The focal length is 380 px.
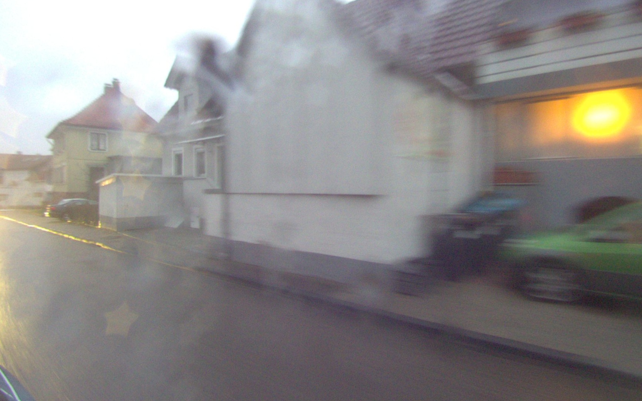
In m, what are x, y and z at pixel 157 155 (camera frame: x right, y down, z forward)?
(-16.11, -4.30, 36.43)

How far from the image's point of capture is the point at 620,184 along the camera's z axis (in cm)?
728

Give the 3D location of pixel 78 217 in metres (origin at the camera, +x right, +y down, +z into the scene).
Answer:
(-13.96, 0.93, 21.24)

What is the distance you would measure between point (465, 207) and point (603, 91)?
349 cm

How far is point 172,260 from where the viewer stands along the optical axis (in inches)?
389

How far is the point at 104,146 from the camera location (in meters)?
33.2

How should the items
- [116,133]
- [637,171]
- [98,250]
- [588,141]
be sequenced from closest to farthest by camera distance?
1. [637,171]
2. [588,141]
3. [98,250]
4. [116,133]

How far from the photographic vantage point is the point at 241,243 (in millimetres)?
8200

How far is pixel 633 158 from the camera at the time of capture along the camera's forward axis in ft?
23.7

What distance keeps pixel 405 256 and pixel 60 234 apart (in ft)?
58.5

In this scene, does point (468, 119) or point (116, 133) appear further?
point (116, 133)

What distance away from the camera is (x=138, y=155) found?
35.3 m

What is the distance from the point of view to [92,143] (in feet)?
107

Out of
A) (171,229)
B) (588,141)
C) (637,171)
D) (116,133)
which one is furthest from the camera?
(116,133)

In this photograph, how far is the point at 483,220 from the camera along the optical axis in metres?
7.05

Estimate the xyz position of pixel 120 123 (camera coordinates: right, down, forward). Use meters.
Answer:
(-18.82, -7.00, 34.51)

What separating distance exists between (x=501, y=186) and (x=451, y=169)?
5.23ft

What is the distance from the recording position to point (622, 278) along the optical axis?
4562mm

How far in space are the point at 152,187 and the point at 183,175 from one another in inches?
80.2

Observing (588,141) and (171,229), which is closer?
(588,141)

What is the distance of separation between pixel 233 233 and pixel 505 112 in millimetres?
6570

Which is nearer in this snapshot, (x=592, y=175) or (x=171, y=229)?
(x=592, y=175)

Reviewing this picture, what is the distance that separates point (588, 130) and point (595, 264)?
13.1 feet
